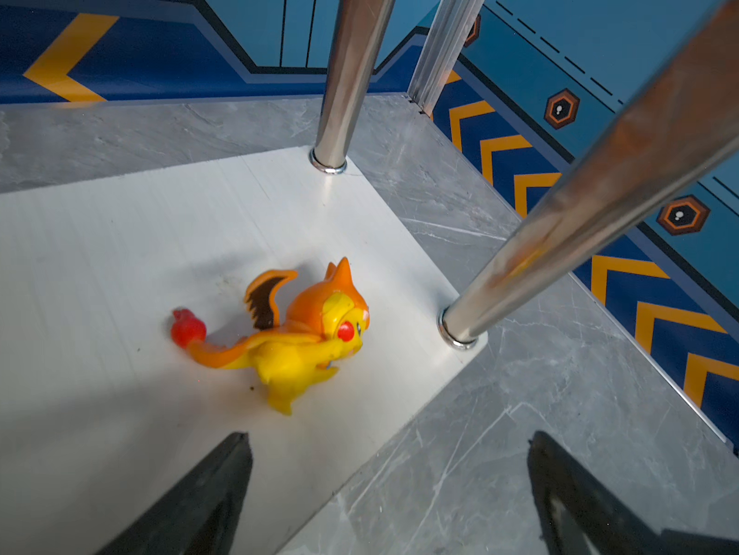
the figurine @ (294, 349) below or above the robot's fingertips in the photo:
Above
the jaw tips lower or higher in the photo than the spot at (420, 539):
Higher
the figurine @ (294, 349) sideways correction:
Left 4 cm
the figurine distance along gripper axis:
4 cm
